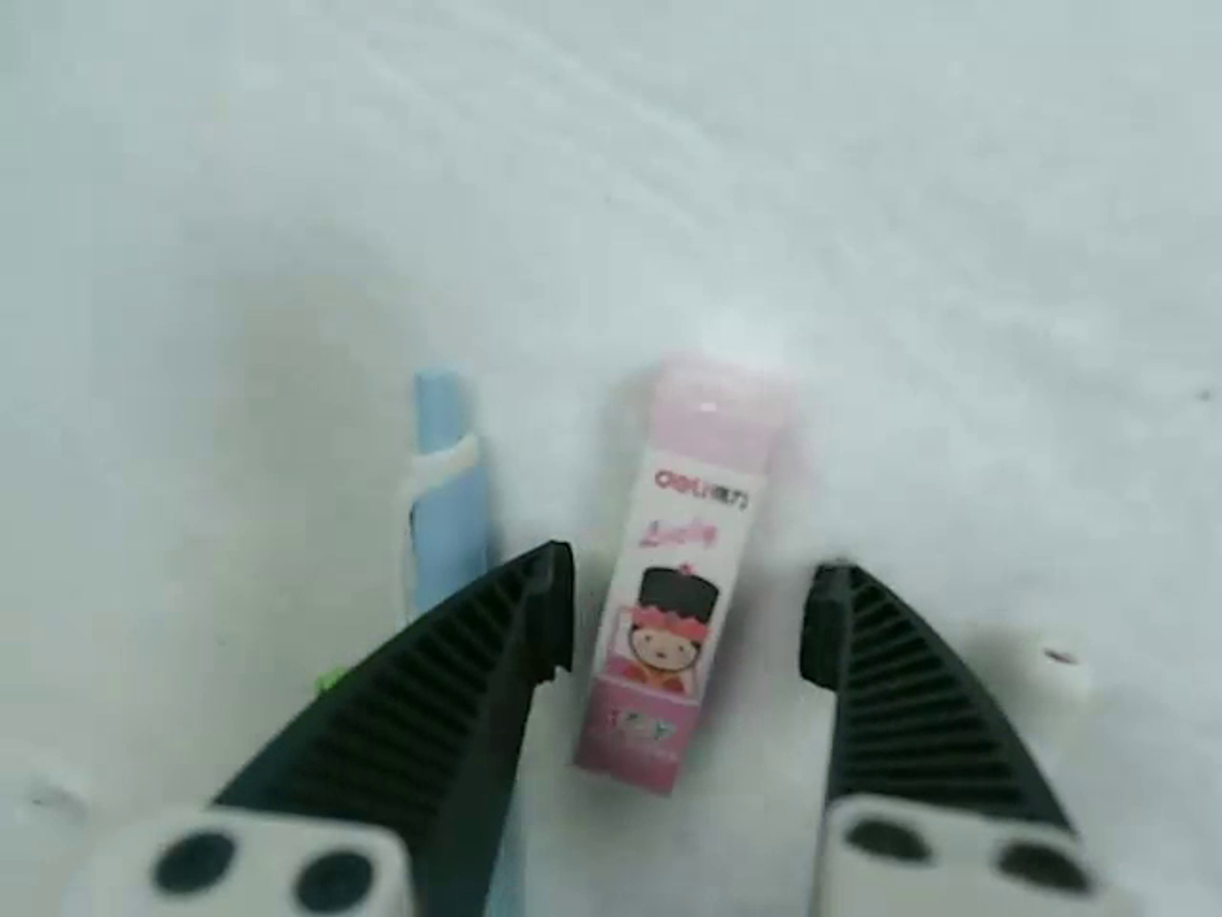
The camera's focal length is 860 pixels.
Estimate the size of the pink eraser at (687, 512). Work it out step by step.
Physical size ≈ 7.1 cm
Edge pixels: (612, 774), (730, 367)
Apparent size = √((730 - 612)² + (774 - 367)²) = 424 px
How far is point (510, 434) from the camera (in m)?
0.139
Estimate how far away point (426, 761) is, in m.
0.091
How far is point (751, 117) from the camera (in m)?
0.120
